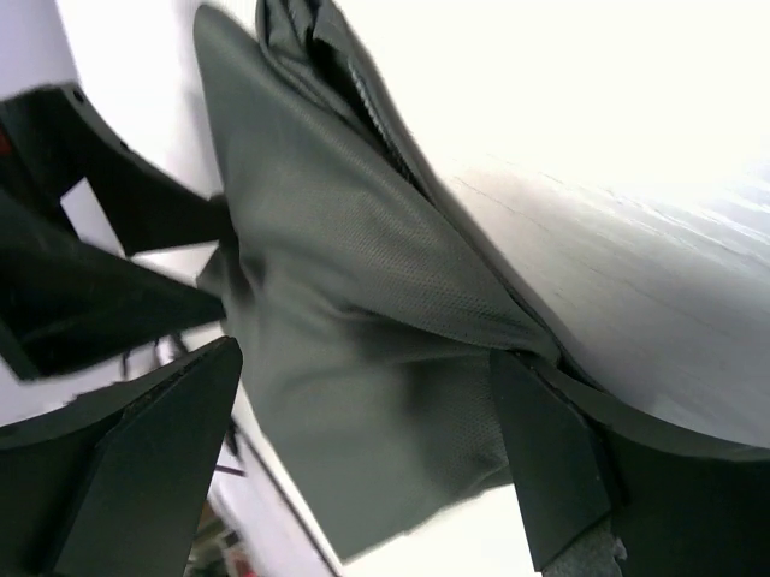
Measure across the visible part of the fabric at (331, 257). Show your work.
Physical size ≈ 22.3 cm
Edges: (195, 30), (473, 493)
Size in pixels = √((473 − 195)² + (493 − 30)²) = 540 px
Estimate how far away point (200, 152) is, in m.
0.307
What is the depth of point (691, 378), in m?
0.106
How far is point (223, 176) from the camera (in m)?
0.238
